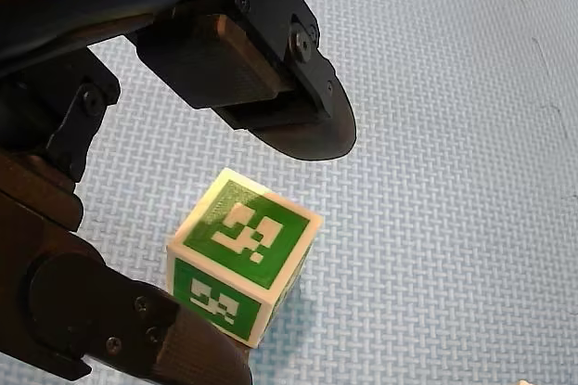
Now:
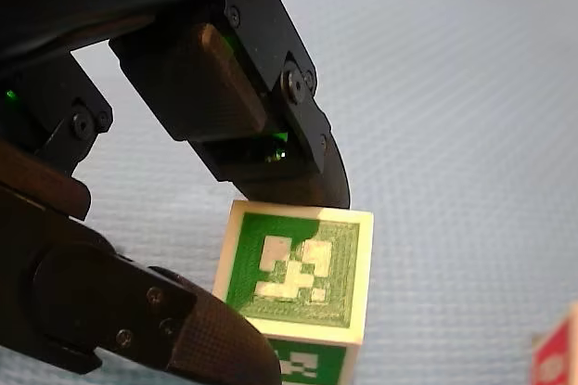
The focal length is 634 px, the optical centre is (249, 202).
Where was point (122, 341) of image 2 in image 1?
on the gripper
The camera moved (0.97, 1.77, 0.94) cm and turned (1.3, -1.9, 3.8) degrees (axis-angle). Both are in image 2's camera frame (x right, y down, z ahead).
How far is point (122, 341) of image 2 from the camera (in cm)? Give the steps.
Match in image 1: it moves with the camera, so can't triangulate
Estimated depth ≈ 9.4 cm
